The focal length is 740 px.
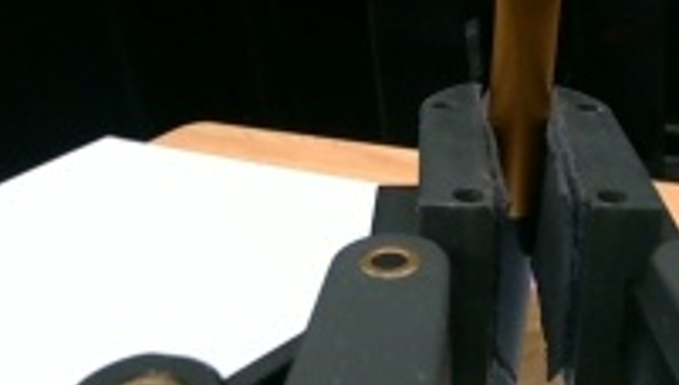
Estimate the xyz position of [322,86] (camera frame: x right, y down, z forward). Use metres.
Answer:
(-0.033, -0.245, 1.687)

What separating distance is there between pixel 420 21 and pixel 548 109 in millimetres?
1555

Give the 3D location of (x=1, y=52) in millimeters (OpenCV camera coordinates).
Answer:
(-578, -247, 1346)

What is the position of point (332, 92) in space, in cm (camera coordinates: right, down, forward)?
(-1.0, -22.9, 168.0)

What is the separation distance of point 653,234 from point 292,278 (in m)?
0.371

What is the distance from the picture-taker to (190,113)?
5.592ft

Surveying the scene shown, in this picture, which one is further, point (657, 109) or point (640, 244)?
point (657, 109)

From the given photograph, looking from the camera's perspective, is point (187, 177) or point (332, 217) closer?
point (332, 217)

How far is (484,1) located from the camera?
1.913 metres

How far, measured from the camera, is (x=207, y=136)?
2.430 ft

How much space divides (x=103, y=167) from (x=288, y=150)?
15.5 cm

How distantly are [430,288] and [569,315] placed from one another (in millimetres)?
22

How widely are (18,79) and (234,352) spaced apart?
1.159 meters

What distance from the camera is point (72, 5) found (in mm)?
1444

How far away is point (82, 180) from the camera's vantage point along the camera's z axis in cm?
63.6

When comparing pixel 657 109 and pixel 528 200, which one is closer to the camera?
pixel 528 200

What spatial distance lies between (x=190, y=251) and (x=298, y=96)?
1281 mm

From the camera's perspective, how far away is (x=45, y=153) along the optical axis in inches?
57.34

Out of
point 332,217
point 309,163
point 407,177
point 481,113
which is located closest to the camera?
point 481,113

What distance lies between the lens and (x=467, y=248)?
0.078m

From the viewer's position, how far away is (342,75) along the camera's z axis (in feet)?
5.377

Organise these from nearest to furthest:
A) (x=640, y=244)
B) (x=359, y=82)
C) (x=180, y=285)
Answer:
1. (x=640, y=244)
2. (x=180, y=285)
3. (x=359, y=82)

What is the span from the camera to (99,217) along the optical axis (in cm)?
56.2
